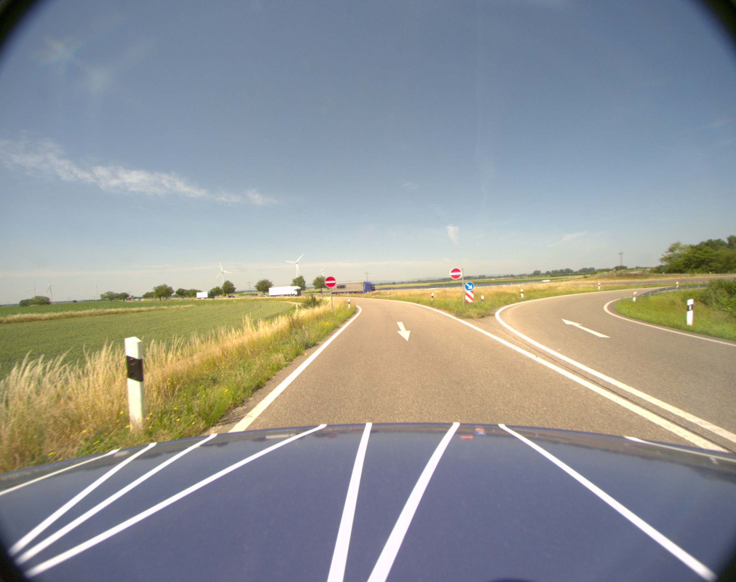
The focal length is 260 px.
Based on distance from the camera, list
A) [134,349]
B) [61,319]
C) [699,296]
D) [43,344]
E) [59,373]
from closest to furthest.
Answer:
[59,373]
[134,349]
[43,344]
[699,296]
[61,319]

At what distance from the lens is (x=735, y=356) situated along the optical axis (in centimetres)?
610

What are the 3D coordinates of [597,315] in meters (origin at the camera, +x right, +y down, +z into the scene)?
(13.03, 1.24, 14.79)

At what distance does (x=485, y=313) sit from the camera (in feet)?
50.3

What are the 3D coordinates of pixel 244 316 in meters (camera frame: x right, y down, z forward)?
(-16.13, 2.84, 33.23)

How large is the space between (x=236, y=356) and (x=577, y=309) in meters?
21.7

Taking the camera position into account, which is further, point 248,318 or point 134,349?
point 248,318

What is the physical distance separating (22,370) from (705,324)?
3155cm

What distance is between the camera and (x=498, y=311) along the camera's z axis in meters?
16.4

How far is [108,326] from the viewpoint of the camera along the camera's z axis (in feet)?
90.4

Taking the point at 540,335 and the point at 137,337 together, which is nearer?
the point at 540,335

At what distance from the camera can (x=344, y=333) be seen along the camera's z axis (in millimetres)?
10969

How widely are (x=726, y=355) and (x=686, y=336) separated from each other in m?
3.29

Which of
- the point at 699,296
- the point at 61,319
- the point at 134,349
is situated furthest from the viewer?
the point at 61,319

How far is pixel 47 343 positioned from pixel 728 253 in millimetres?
139171

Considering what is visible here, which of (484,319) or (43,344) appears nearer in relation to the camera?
(484,319)

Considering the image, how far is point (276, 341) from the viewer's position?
8.82 metres

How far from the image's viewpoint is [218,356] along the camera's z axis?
6.52 meters

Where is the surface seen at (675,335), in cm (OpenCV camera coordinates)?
(1049, 141, 887)

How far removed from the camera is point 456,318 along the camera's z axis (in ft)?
45.7

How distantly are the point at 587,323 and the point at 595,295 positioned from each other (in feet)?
84.5

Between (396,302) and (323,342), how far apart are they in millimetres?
25025

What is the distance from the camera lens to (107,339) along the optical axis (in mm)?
19670
